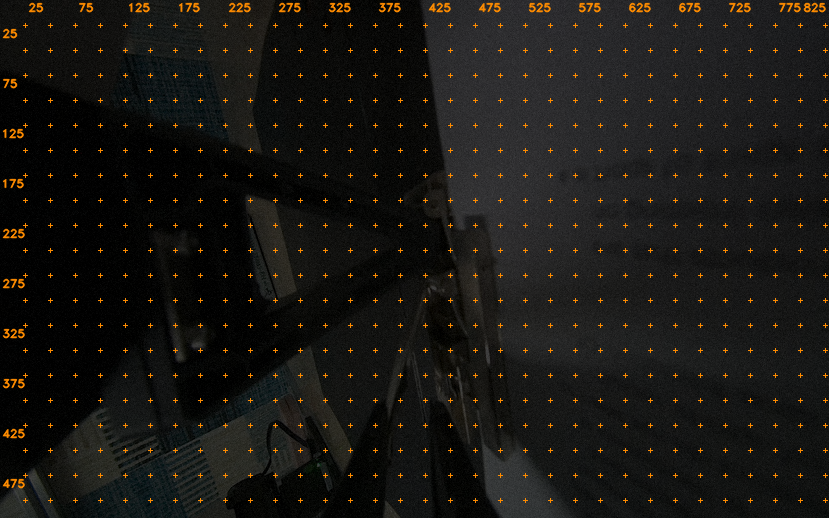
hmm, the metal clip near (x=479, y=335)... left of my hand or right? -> Right
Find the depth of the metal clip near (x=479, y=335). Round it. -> 9 cm
